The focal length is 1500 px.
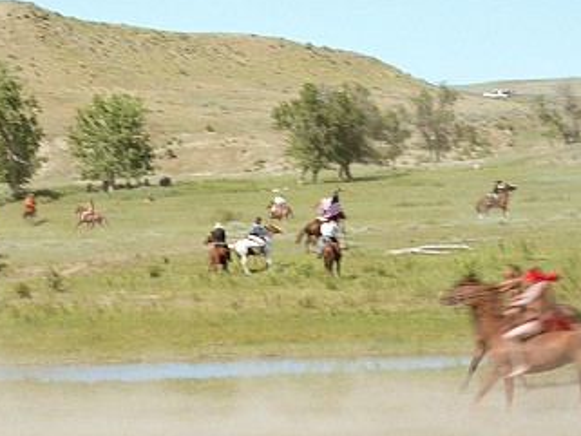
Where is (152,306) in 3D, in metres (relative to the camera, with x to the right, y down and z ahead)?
(-3.42, 2.21, 37.20)

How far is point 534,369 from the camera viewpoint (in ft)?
68.4

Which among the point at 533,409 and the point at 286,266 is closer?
the point at 533,409

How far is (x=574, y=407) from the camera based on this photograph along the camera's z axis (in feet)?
69.5

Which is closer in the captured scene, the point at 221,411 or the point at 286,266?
the point at 221,411

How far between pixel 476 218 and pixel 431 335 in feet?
96.6

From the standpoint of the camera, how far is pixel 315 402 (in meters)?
22.8

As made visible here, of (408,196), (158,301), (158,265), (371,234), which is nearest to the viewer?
(158,301)

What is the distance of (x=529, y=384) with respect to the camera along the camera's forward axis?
22.9m

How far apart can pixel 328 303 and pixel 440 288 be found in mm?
2923

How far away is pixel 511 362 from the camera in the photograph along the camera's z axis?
68.1 ft

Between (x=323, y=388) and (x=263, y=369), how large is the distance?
13.2 ft

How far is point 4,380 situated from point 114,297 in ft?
41.3

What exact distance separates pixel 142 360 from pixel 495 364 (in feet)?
35.6

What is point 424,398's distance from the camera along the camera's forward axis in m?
22.6

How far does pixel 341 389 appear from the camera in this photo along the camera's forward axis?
23871 mm

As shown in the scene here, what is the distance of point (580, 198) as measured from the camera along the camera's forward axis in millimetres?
69768

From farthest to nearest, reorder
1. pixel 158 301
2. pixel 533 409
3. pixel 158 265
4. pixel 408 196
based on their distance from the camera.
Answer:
pixel 408 196
pixel 158 265
pixel 158 301
pixel 533 409

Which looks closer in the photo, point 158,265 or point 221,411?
point 221,411

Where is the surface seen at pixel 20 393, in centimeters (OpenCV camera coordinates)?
(-444, 289, 2457)

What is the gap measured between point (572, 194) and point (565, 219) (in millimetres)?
15617

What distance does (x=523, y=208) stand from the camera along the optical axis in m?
65.1

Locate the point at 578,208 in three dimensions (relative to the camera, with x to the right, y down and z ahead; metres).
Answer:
(11.96, -0.39, 63.41)
